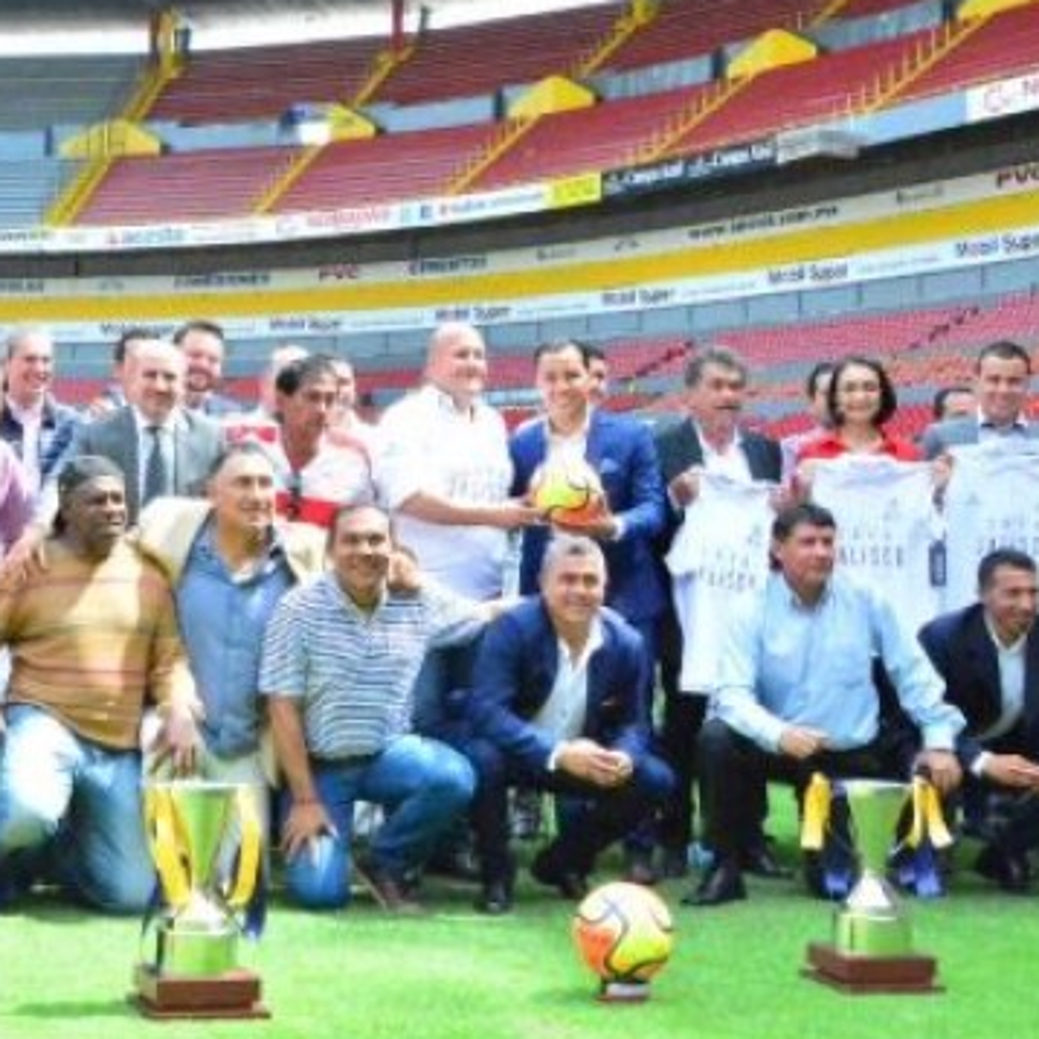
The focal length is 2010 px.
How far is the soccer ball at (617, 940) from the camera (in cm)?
497.7
